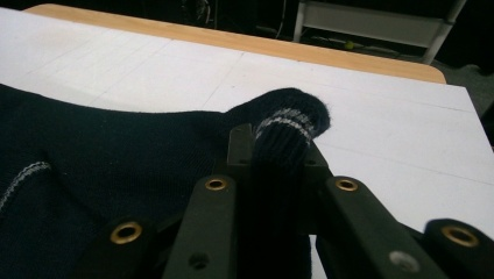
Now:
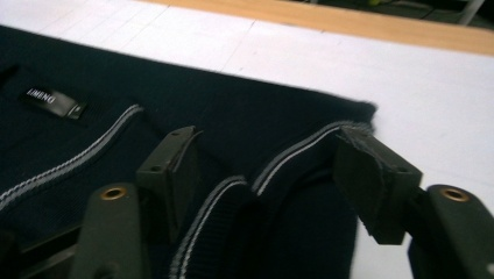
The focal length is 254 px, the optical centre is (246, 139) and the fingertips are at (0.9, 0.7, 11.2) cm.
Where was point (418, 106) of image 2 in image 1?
[371, 114]
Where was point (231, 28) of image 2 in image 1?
[224, 57]
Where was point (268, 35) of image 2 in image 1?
[255, 63]
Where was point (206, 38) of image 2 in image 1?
[204, 64]
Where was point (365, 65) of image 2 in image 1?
[331, 86]
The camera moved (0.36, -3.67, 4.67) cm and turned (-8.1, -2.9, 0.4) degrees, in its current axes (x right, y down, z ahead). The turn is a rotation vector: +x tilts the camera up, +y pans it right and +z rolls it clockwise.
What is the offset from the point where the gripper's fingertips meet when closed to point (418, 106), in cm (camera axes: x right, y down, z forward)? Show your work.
Match in image 1: (371, 114)
Lens distortion: small
Corrected for the turn = (371, 114) rotated by (8.1, 2.9, -0.4) degrees = (391, 75)
Disparity in y = 75 - 106 = -31 px
Pixels from centre = 75 - 139 = -64 px
Depth = (focal length × move down - pixels from centre × move ahead) / disparity = (254 × (-3.67) - (-64) × 4.67) / (-31) = (-932.18 - (-298.88)) / (-31) = -633.3 / (-31) = 20.4 cm
Right of the camera ≈ 14.0 cm
Down from the camera ≈ -2.7 cm
From the fingertips = (right, down, depth) - fingertips = (14.0, -2.7, 20.4) - (0.9, 0.7, 11.2) = (13.1, -3.4, 9.2) cm
Between the fingers? no
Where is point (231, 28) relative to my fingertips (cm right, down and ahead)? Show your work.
Match in image 1: (224, 57)
Lens distortion: small
Corrected for the turn = (224, 57) rotated by (8.1, 2.9, -0.4) degrees = (235, 16)
Disparity in y = 16 - 28 = -12 px
Pixels from centre = 16 - 139 = -123 px
Depth = (focal length × move down - pixels from centre × move ahead) / disparity = (254 × (-3.67) - (-123) × 4.67) / (-12) = (-932.18 - (-574.41)) / (-12) = -357.77 / (-12) = 29.8 cm
Right of the camera = (x - centre x) × depth / focal length = (231 - 246) × 29.8 / 254 = -1.8 cm
Down from the camera = (y - centre y) × depth / focal length = (28 - 139) × 29.8 / 254 = -13.0 cm
From the fingertips = (right, down, depth) - fingertips = (-1.8, -13.0, 29.8) - (0.9, 0.7, 11.2) = (-2.7, -13.7, 18.6) cm
Between the fingers? no
